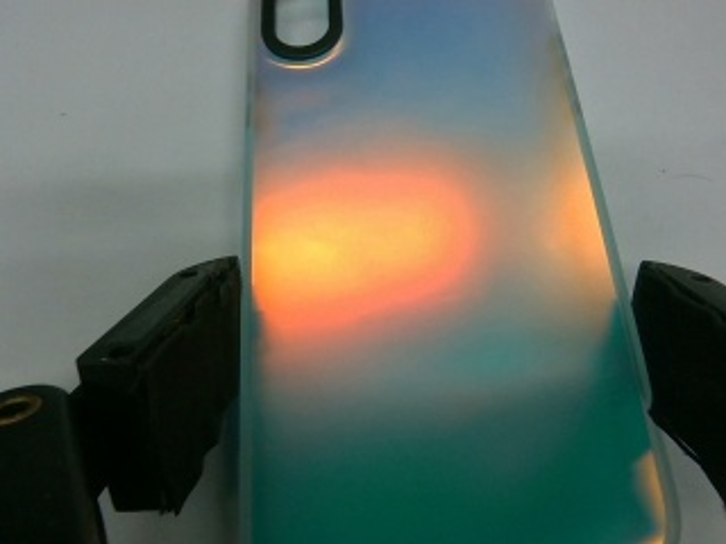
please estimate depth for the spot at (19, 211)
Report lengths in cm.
11.6 centimeters.
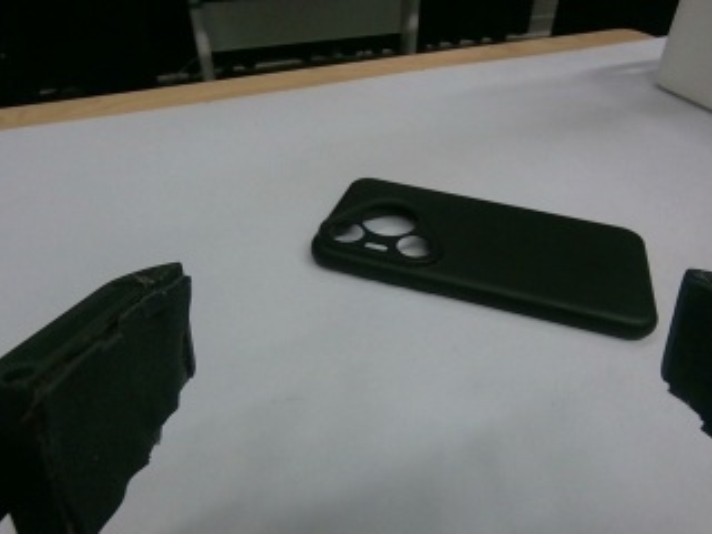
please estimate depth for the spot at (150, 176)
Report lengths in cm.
30.7 centimeters.
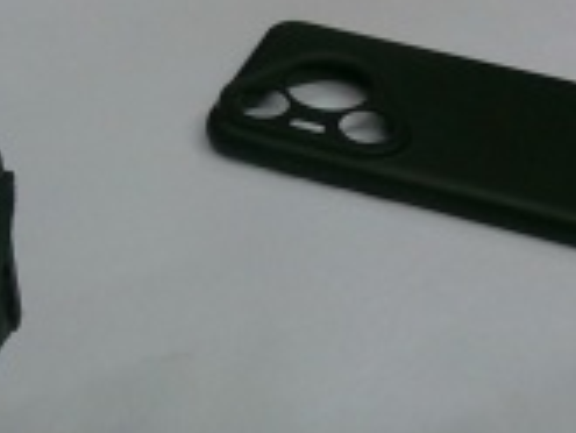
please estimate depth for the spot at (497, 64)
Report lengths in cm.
27.3 centimeters.
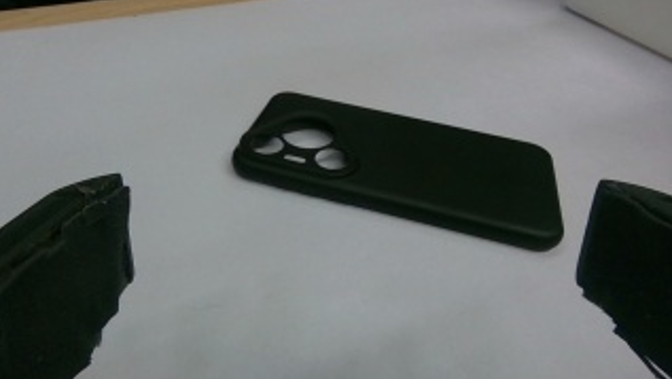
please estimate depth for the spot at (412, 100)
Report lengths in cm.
30.8 centimeters.
